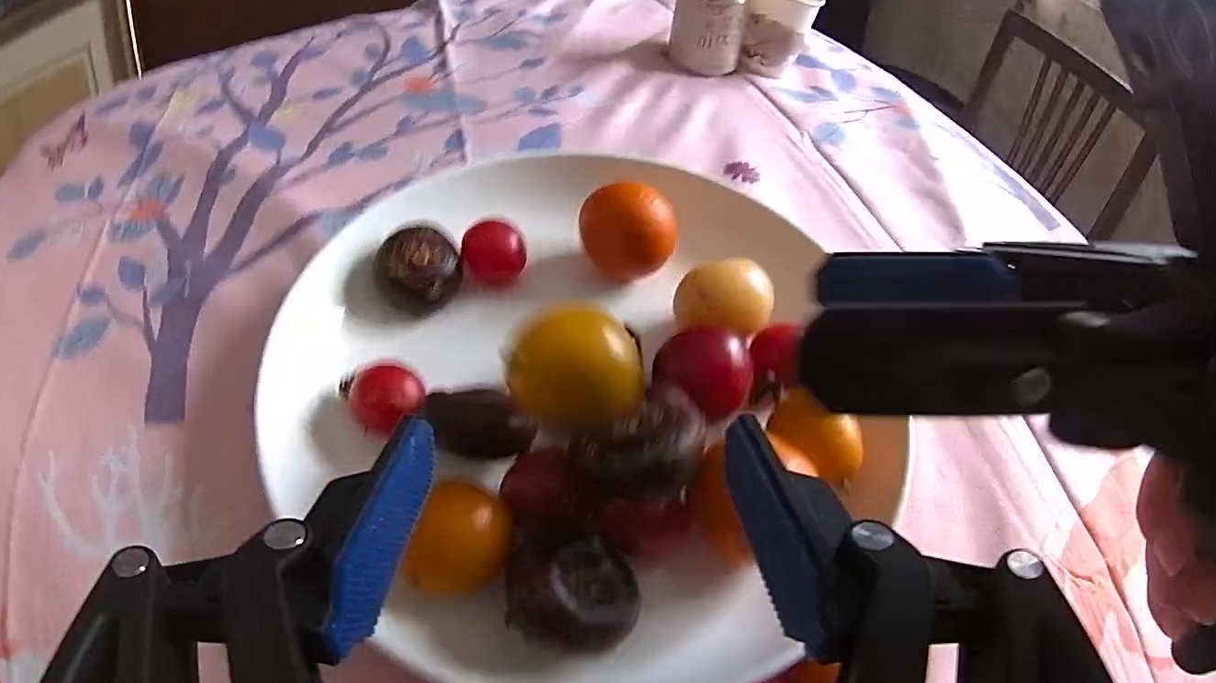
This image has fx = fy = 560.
Prompt: Find a yellow-orange fruit. Give the pixel, then the depth in mm.
Response: (x=574, y=363), 162 millimeters

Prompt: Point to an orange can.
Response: not in this picture

Prompt: Point to the white plate, then give the depth in mm.
Response: (x=313, y=325), 213 millimeters

